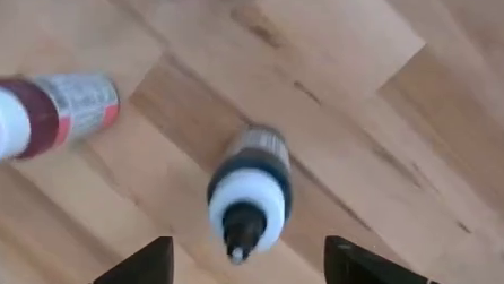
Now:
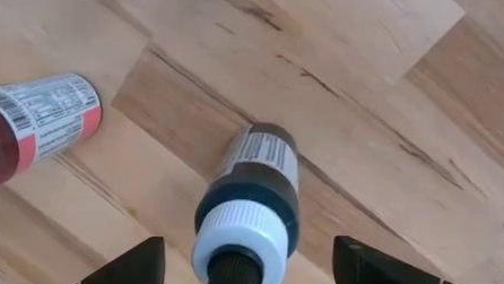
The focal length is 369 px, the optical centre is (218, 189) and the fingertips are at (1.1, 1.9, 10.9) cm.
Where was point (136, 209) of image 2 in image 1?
[141, 199]
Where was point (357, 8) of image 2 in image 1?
[341, 34]
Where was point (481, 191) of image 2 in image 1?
[439, 193]
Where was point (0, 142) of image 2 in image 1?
[47, 117]
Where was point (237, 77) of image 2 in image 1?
[239, 84]
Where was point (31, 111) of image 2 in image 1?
[69, 97]
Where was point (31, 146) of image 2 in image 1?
[67, 126]
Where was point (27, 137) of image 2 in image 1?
[65, 117]
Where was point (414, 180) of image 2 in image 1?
[384, 180]
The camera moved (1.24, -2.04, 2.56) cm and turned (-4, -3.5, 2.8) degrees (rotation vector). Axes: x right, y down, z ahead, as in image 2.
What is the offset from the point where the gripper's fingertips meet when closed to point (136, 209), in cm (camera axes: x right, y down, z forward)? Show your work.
Same point in image 1: (141, 199)
Lens distortion: small
Corrected for the turn = (141, 199) rotated by (4, 3.5, -2.8) degrees = (164, 176)
Disparity in y = 176 − 209 = -33 px
Pixels from centre = 176 − 189 = -13 px
Depth = (focal length × move down − pixels from centre × move ahead) / disparity = (369 × (-2.04) − (-13) × 2.56) / (-33) = (-752.76 − (-33.28)) / (-33) = -719.48 / (-33) = 21.8 cm
Right of the camera = (x − centre x) × depth / focal length = (136 − 218) × 21.8 / 369 = -4.8 cm
Down from the camera = (y − centre y) × depth / focal length = (209 − 189) × 21.8 / 369 = 1.2 cm
From the fingertips = (right, down, depth) − fingertips = (-4.8, 1.2, 21.8) − (1.1, 1.9, 10.9) = (-5.9, -0.7, 10.9) cm
Between the fingers? no
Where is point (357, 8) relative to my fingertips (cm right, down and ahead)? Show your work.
Same point in image 1: (341, 34)
Lens distortion: small
Corrected for the turn = (341, 34) rotated by (4, 3.5, -2.8) degrees = (362, -8)
Disparity in y = -8 − 8 = -16 px
Pixels from centre = -8 − 189 = -197 px
Depth = (focal length × move down − pixels from centre × move ahead) / disparity = (369 × (-2.04) − (-197) × 2.56) / (-16) = (-752.76 − (-504.32)) / (-16) = -248.44 / (-16) = 15.5 cm
Right of the camera = (x − centre x) × depth / focal length = (357 − 218) × 15.5 / 369 = 5.8 cm
Down from the camera = (y − centre y) × depth / focal length = (8 − 189) × 15.5 / 369 = -7.6 cm
From the fingertips = (right, down, depth) − fingertips = (5.8, -7.6, 15.5) − (1.1, 1.9, 10.9) = (4.7, -9.5, 4.6) cm
Between the fingers? no
